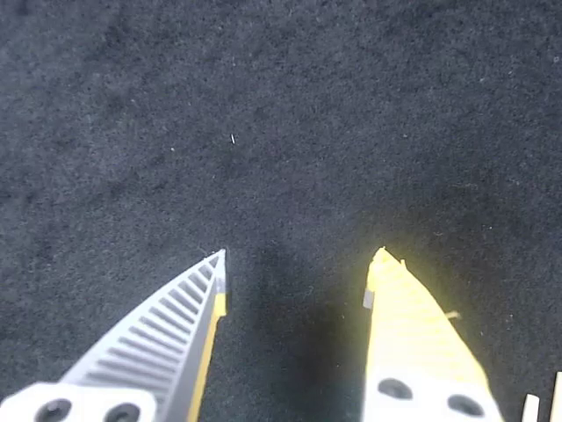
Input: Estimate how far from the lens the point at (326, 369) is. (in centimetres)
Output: That's 15.4 centimetres.
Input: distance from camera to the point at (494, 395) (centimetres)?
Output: Roughly 16.3 centimetres from the viewpoint.
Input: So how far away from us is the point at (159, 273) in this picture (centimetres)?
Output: Its depth is about 14.6 centimetres.
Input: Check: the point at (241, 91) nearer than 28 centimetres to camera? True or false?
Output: True
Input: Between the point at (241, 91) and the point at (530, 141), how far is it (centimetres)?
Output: That's roughly 11.4 centimetres.
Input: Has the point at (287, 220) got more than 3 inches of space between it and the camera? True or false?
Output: True
